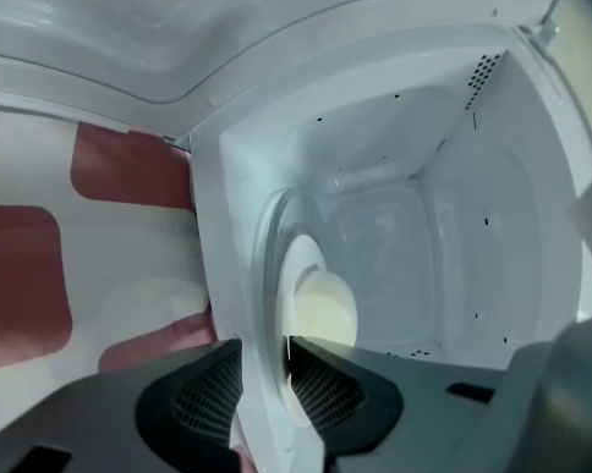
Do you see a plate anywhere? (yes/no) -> yes
